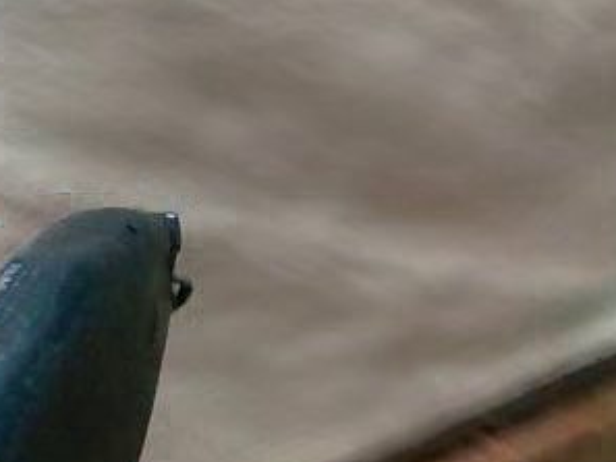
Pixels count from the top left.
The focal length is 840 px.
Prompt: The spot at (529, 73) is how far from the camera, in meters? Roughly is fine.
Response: roughly 0.33 meters

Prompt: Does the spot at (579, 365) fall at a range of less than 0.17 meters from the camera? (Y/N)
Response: N

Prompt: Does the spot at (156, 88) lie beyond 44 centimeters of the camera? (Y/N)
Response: N

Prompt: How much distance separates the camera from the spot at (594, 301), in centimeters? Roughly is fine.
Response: roughly 41 centimeters

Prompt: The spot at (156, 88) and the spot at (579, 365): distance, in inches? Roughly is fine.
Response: roughly 11 inches

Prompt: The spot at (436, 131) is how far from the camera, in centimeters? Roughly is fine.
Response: roughly 33 centimeters

